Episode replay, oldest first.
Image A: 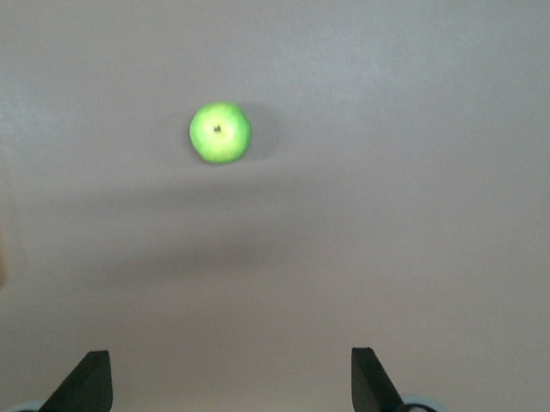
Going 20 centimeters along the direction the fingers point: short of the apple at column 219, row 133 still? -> Yes.
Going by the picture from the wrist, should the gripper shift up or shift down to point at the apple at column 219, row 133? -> Up.
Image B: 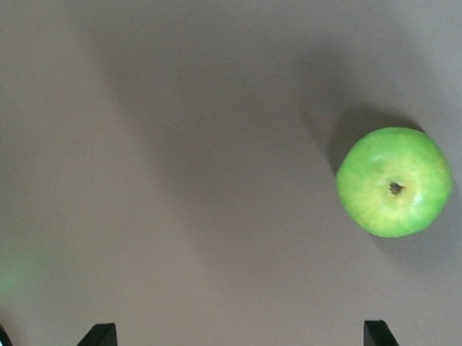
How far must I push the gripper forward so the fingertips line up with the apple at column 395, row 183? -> About 11.2 centimeters.
